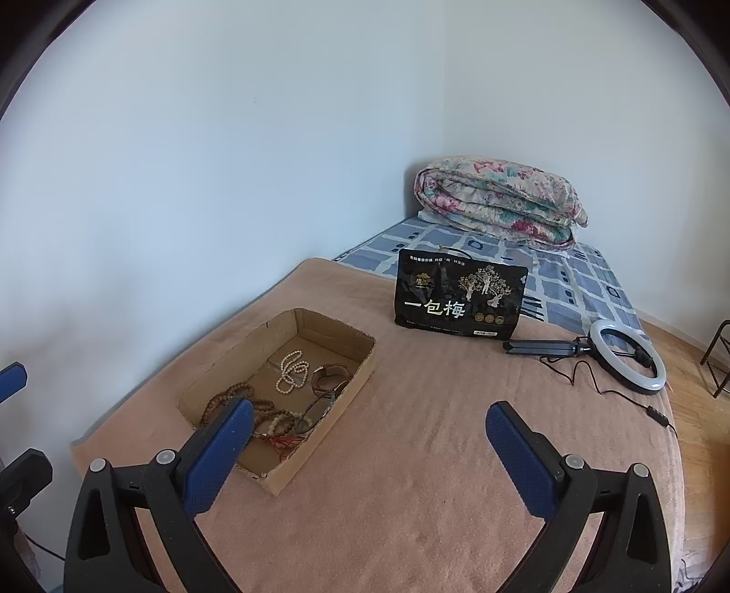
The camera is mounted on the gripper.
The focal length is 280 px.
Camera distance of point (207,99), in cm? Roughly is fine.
32 cm.
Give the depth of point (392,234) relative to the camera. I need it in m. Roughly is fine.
1.03 m.
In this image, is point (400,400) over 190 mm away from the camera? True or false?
True.
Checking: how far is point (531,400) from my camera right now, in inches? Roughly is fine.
15 in.
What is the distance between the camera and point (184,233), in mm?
405 mm.
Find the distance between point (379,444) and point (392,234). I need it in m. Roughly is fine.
0.84 m.
